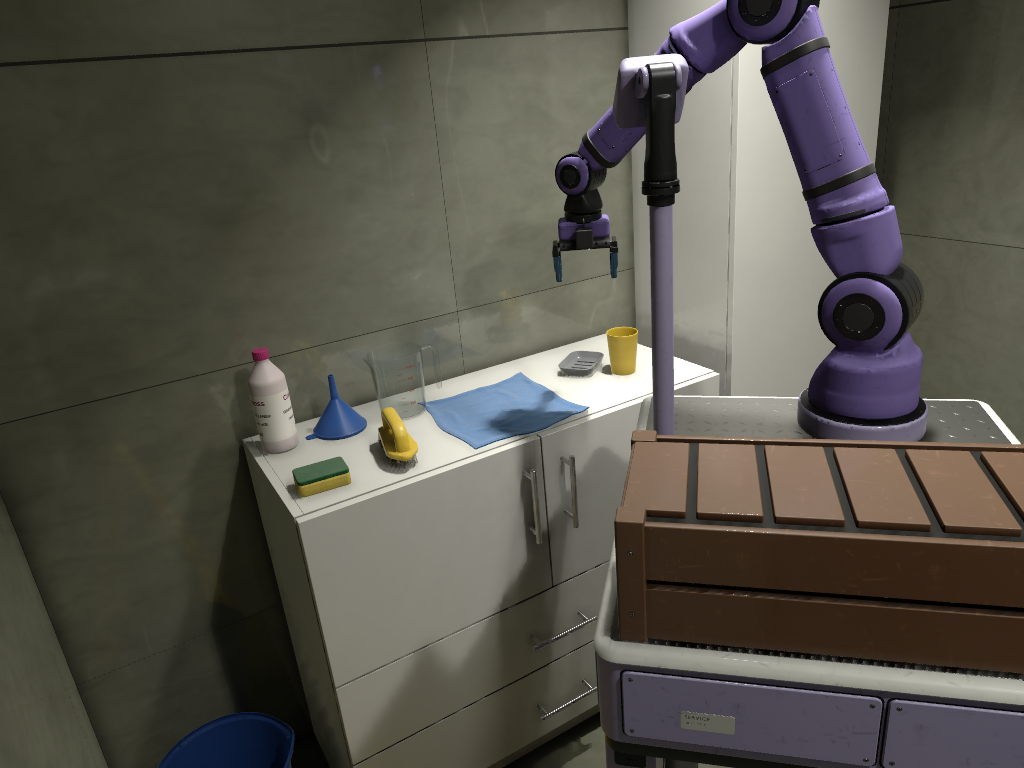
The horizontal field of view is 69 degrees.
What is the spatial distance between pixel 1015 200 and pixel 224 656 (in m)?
2.232

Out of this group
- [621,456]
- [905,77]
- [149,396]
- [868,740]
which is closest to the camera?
[868,740]

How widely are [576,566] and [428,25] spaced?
3.973 ft

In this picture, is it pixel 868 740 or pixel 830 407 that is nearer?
pixel 868 740

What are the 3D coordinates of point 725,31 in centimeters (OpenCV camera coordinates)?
(31.5, -52.0, 109.9)

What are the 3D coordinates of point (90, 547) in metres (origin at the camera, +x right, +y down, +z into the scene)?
(-0.857, 0.332, 1.514)

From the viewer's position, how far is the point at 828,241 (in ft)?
3.606

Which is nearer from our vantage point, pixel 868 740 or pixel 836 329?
pixel 868 740

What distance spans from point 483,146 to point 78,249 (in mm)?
864

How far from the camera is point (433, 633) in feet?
4.912

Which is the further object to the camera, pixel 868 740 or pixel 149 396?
pixel 149 396

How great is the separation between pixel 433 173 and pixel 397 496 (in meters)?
0.747

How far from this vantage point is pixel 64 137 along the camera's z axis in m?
1.301

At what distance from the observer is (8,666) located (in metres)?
1.073

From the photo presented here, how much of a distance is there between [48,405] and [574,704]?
1.313m

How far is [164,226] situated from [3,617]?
0.725m

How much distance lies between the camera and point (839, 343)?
1.130 m

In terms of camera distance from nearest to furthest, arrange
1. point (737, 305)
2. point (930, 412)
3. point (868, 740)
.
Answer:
point (868, 740)
point (930, 412)
point (737, 305)

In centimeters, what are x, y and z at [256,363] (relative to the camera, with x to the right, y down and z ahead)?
(-50.8, -4.1, 148.0)

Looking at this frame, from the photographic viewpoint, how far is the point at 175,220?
4.685 ft

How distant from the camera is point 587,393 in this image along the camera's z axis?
168.1 centimetres

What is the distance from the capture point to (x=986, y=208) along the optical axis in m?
1.939

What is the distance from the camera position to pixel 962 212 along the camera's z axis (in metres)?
1.993
